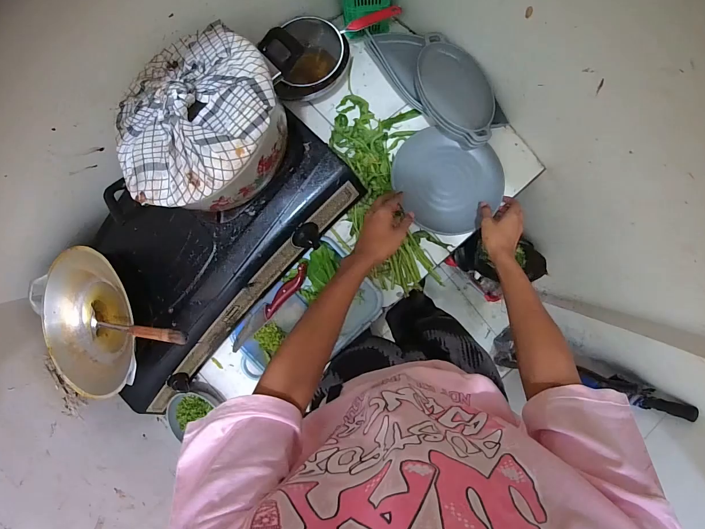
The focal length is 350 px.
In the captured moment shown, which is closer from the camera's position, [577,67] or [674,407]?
[577,67]

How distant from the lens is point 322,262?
0.703 metres

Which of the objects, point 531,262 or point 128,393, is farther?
point 531,262

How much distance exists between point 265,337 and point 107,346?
1.208ft

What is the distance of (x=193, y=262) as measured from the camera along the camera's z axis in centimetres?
62.7

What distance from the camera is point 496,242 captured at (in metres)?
0.574

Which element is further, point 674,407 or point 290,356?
point 674,407

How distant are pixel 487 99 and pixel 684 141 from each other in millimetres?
383

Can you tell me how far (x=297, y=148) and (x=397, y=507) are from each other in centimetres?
55.9

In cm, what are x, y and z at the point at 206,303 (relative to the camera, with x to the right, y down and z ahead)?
(-28.1, 6.9, 63.1)

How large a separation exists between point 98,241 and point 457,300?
4.521ft

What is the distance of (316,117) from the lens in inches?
28.41

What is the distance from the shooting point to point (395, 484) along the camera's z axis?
0.780ft

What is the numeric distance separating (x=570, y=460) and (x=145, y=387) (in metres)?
0.793

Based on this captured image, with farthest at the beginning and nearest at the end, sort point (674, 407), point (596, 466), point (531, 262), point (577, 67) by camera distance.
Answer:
point (531, 262)
point (674, 407)
point (577, 67)
point (596, 466)

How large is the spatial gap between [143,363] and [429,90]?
812 mm

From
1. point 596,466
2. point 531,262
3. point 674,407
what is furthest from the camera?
point 531,262

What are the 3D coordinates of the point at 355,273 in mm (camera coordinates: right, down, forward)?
(4, 14, 521)

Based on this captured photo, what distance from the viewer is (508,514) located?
199mm

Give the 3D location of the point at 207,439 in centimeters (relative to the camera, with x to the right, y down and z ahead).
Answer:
(-16.8, 19.0, 33.7)

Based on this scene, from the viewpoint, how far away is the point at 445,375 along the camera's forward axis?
1.515 ft

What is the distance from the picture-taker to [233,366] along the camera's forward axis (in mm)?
756

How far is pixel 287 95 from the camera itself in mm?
671
